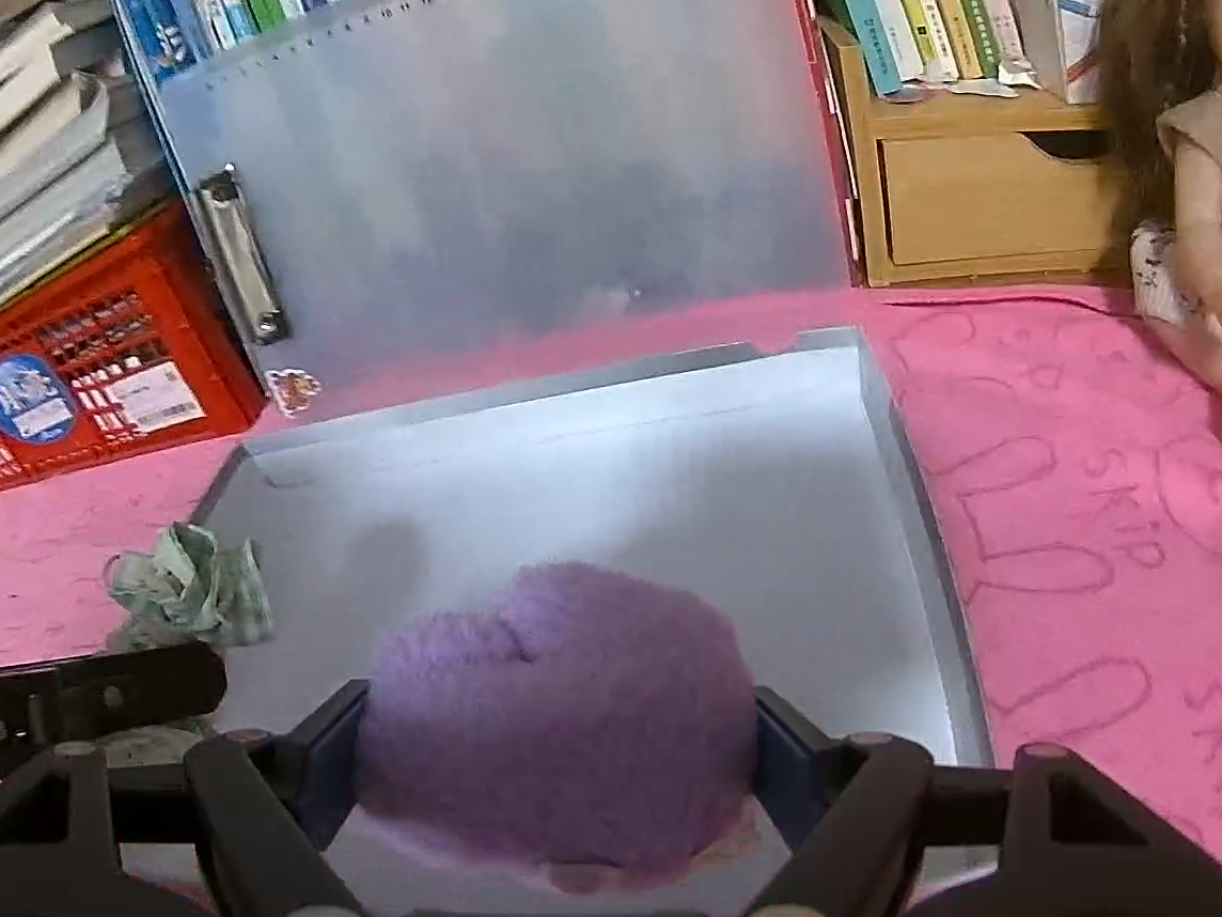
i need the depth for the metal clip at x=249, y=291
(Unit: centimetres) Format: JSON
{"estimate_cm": 39.3}

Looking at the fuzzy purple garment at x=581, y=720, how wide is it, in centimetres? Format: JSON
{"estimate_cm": 6.0}

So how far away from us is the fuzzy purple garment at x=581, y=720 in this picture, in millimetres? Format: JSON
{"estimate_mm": 112}

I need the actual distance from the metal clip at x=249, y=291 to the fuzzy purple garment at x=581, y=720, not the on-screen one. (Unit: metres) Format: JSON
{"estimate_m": 0.358}

